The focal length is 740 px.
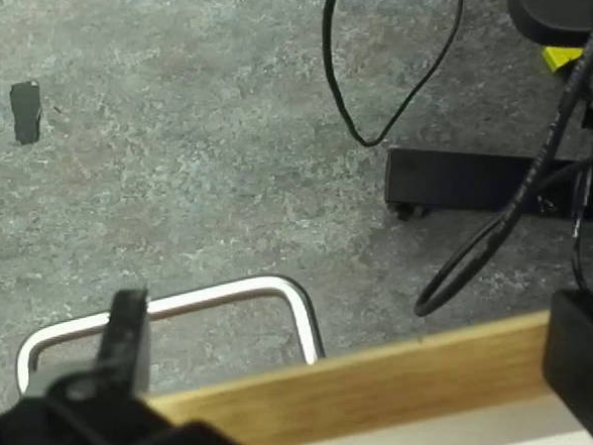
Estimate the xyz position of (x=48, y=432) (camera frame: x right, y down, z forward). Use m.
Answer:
(-0.038, 0.032, 0.109)

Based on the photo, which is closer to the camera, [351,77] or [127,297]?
[127,297]

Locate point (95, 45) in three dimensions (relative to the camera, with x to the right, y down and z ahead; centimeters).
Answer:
(-30.2, -26.5, 108.1)

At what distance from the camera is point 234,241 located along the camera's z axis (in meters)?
1.013

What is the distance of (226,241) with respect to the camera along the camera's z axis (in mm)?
1013

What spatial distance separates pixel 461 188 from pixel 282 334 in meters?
0.294

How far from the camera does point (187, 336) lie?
991mm

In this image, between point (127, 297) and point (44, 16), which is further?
point (44, 16)

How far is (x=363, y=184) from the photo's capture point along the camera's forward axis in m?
1.013

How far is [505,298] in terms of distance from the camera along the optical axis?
0.966m

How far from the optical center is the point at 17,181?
3.449 ft

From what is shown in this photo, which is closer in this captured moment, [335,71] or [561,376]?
[561,376]

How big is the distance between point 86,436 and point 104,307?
940 mm

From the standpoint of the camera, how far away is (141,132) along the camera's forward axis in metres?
1.050

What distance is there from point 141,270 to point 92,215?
4.36 inches

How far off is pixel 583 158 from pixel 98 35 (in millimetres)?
684

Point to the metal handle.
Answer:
(229, 293)

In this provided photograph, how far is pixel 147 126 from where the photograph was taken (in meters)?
1.051
